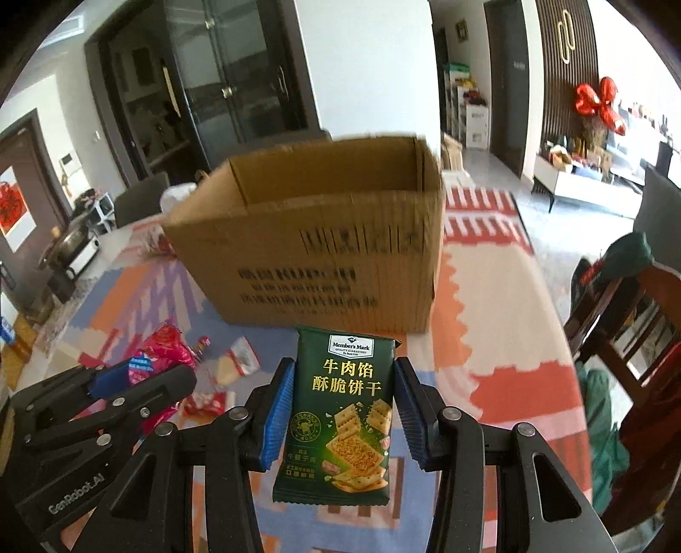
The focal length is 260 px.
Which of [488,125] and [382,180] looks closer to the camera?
[382,180]

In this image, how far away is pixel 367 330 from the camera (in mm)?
251

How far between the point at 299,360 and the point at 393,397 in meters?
0.043

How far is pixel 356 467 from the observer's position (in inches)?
3.58

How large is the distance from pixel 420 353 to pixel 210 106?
1.654 meters

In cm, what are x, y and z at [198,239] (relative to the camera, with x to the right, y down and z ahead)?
(-11.8, -4.4, 18.7)

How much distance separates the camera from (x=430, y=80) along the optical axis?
0.862m

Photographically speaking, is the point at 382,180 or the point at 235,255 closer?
the point at 235,255

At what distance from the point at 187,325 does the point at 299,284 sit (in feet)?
0.653

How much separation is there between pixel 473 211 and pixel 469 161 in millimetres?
2665

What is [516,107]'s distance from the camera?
69.73 inches

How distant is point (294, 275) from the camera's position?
203 millimetres

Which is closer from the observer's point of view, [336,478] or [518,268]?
[336,478]

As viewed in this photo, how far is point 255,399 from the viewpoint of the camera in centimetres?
8.2

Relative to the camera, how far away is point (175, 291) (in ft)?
1.172

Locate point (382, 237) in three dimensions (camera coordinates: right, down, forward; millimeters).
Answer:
(24, -35, 162)

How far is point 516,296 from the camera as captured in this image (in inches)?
10.04

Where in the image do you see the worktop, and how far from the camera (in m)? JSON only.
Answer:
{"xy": [502, 374], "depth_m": 0.199}
